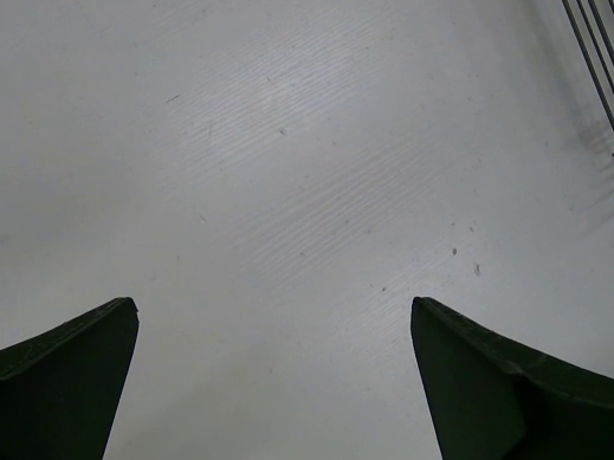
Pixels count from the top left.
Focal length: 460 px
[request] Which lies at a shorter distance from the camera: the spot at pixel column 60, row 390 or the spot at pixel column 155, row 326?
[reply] The spot at pixel column 60, row 390.
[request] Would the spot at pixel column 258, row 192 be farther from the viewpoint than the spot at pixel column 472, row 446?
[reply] Yes.
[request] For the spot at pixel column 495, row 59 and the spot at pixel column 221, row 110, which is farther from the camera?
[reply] The spot at pixel column 495, row 59.
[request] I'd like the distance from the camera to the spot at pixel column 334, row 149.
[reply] 0.363 metres.
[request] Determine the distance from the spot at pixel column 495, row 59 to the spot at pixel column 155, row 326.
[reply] 0.350 metres.
